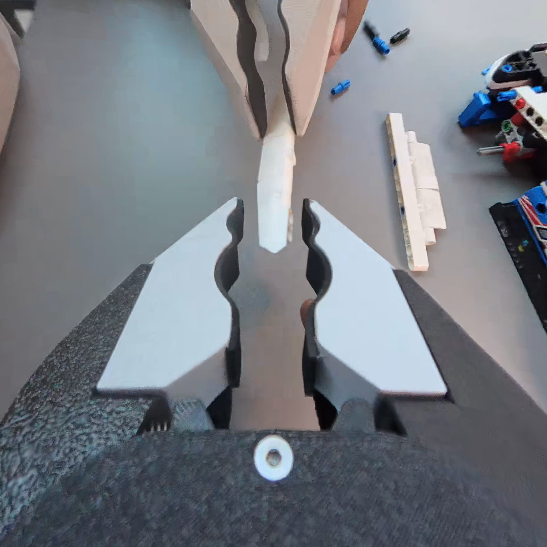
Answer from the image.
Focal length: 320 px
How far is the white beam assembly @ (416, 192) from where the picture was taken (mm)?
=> 182 millimeters
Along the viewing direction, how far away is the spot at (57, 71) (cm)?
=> 20.1 centimeters
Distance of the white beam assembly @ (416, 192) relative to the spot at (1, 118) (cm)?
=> 24.4 centimeters
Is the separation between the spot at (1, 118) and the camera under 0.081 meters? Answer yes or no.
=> No
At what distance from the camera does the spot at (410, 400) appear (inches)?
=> 2.6 inches
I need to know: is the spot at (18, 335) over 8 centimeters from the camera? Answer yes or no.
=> Yes
